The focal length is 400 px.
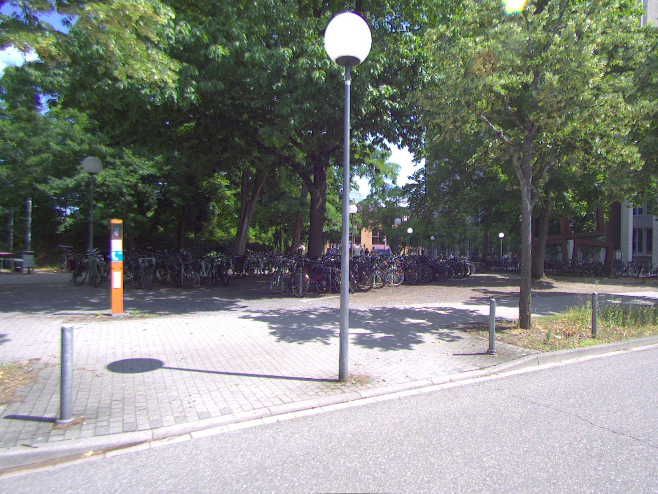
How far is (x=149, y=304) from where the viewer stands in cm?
894

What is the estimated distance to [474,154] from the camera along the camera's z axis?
891 centimetres

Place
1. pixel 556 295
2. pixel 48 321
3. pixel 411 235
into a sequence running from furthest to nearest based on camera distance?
1. pixel 411 235
2. pixel 556 295
3. pixel 48 321

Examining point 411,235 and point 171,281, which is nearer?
point 171,281

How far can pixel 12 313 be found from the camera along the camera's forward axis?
24.6 feet

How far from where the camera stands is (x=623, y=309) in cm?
926

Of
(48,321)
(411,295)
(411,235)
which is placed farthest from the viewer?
(411,235)

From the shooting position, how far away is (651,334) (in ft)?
24.0

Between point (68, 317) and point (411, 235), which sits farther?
point (411, 235)

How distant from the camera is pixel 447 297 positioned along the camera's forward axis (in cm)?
1114

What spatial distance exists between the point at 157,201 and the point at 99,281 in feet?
40.0

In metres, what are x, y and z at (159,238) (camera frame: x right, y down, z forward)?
(-12.01, -0.60, 29.76)

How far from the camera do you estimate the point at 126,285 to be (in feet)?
40.5

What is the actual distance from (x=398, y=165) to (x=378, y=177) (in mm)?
4006

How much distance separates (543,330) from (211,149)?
43.6 ft

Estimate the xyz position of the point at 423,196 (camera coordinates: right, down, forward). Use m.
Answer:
(8.85, -4.56, 37.38)

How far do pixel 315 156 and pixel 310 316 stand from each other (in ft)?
25.4

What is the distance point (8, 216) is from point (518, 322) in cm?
2825

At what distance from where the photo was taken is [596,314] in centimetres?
880

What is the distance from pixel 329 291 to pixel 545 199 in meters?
12.7

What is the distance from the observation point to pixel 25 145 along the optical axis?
23203 mm

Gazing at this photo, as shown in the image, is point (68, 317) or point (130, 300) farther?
point (130, 300)

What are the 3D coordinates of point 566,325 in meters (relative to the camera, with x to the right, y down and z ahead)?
(4.57, 1.44, 7.47)
